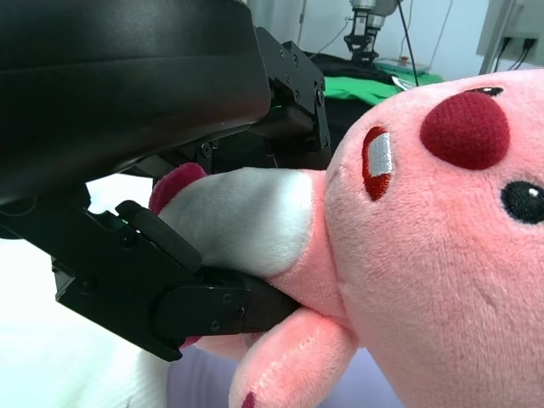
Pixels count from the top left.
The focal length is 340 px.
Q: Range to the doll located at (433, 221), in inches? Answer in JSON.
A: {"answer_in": 2.9}
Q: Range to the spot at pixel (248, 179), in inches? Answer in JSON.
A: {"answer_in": 4.1}
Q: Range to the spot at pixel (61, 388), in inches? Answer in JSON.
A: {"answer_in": 7.9}
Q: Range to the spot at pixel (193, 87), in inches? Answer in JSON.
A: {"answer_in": 2.7}
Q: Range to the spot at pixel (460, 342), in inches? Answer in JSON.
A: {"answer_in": 2.9}
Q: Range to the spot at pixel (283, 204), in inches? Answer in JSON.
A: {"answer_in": 3.8}
